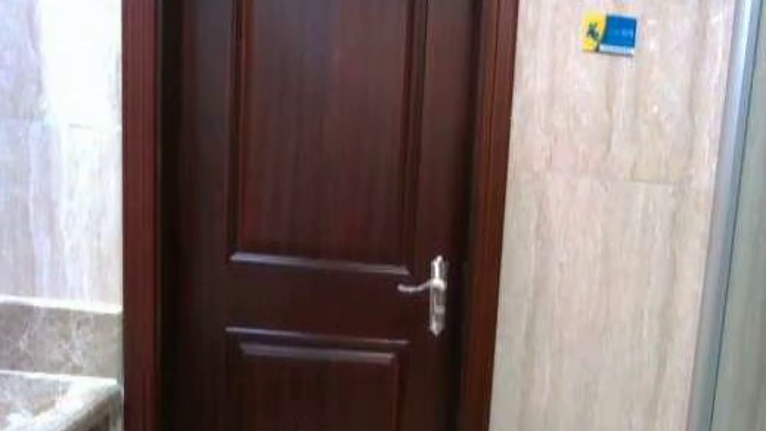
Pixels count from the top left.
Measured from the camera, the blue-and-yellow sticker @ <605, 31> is 106.6 centimeters away.
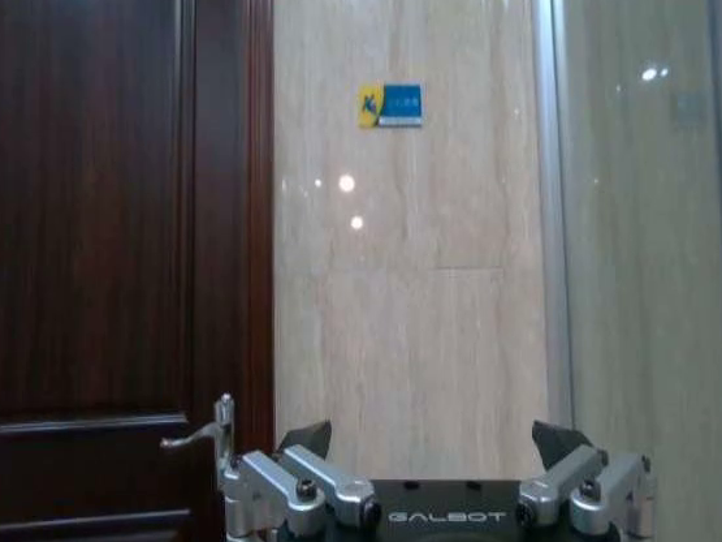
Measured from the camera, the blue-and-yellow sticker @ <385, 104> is 80.7 centimeters away.
